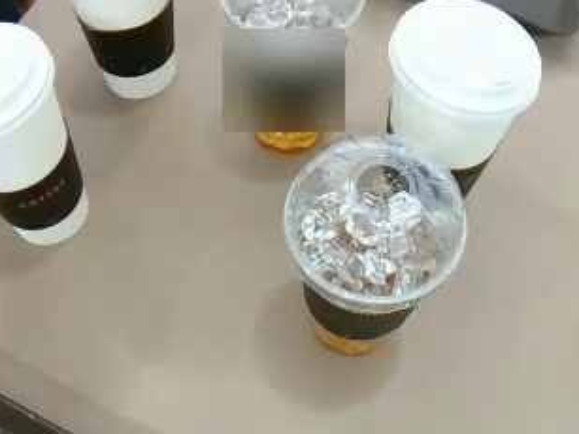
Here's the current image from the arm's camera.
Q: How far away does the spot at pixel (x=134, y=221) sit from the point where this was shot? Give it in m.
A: 0.502 m
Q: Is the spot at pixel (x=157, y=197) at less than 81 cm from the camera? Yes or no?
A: Yes
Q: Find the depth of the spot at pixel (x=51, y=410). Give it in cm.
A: 43.1 cm
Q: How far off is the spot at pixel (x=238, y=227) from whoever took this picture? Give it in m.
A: 0.502 m
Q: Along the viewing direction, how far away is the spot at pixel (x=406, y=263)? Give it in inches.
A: 12.7 in
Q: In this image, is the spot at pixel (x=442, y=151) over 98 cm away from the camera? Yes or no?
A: No
